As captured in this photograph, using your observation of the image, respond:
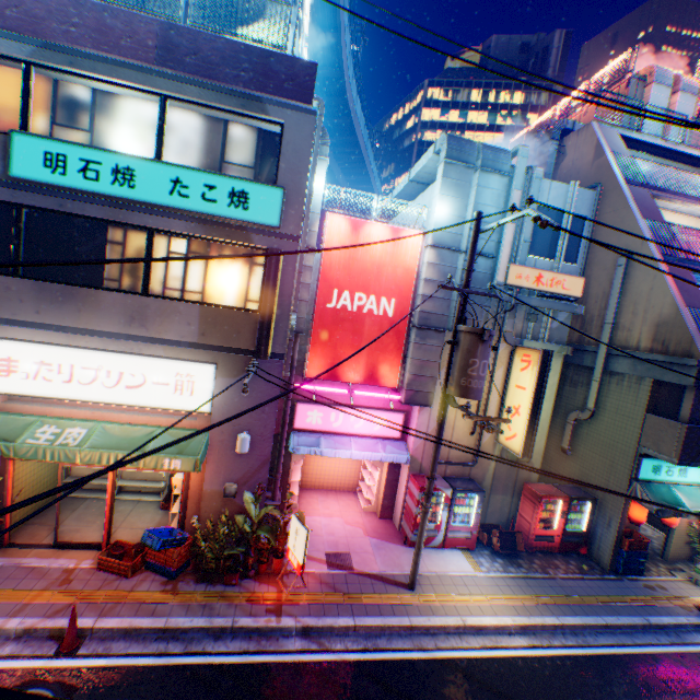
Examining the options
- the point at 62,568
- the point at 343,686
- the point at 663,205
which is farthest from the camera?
the point at 663,205

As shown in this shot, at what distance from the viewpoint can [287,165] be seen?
27.9 ft

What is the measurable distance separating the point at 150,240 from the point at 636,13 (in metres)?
76.7

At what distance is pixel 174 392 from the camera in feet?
28.9

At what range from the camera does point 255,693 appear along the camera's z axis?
6.55 m

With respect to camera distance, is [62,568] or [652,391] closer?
[62,568]

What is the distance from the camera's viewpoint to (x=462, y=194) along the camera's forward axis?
10.7m

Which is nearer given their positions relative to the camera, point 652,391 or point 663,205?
point 652,391

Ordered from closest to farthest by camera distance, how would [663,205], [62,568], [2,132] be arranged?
[2,132] → [62,568] → [663,205]

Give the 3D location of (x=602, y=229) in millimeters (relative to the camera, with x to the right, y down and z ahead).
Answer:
(9792, -4694, 13594)

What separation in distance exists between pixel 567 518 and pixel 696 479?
168 inches

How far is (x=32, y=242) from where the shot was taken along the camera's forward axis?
8391 mm

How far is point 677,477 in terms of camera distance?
1145cm

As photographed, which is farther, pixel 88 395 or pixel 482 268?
pixel 482 268

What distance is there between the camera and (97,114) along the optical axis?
27.1 feet

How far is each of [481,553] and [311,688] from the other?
22.8 feet

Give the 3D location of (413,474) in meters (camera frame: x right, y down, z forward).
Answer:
(2.17, 4.21, 11.88)

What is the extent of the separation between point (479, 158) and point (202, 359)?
392 inches

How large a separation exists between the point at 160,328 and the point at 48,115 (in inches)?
216

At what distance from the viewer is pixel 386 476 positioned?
1254 cm

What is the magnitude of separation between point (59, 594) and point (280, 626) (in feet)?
16.2

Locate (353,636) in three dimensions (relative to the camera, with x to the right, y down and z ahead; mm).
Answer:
(88, 6569, 8039)

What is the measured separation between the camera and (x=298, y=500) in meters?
13.0
